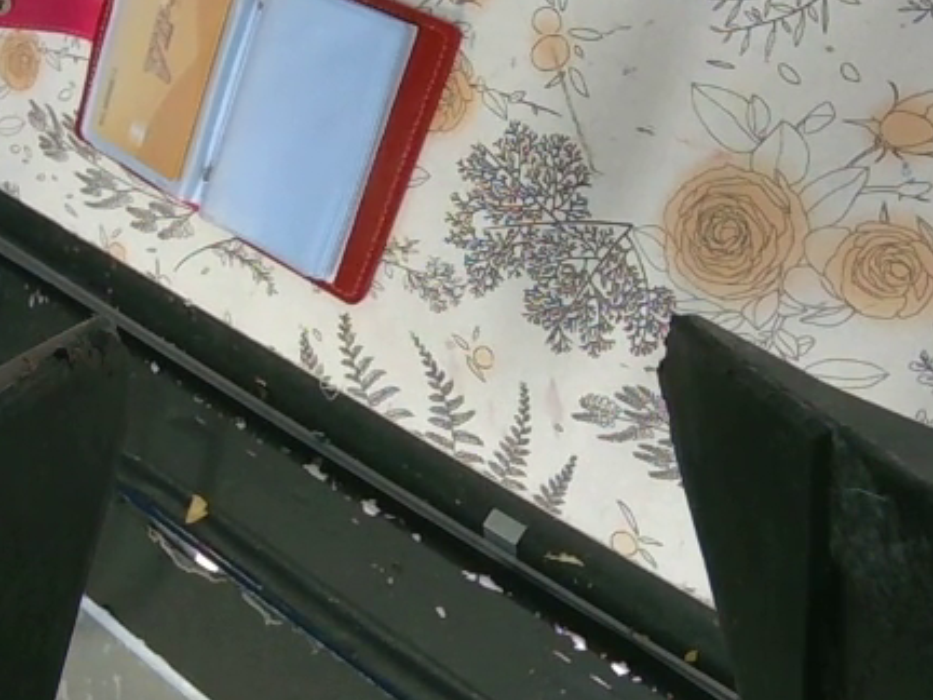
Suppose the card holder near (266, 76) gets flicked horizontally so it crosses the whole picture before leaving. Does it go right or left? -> right
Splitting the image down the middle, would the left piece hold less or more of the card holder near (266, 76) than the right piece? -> more
